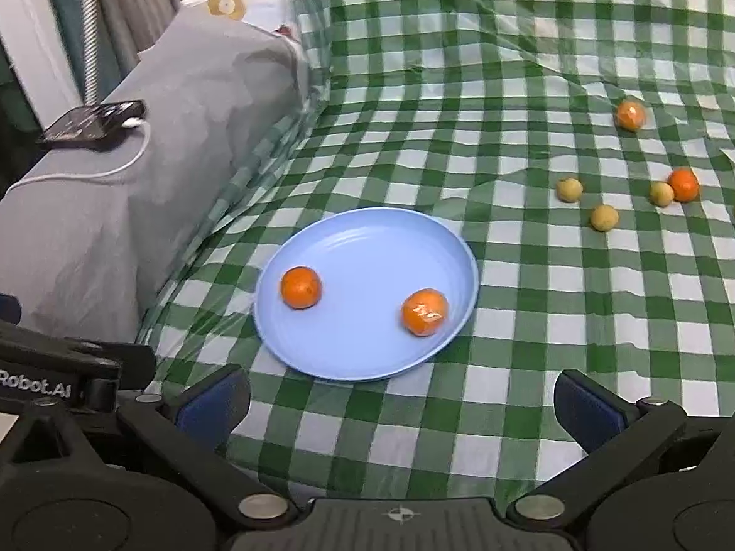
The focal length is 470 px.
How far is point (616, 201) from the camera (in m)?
0.47
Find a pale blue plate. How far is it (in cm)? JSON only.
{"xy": [369, 242], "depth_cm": 46.8}
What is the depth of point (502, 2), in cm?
61.5
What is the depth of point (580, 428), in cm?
11.0
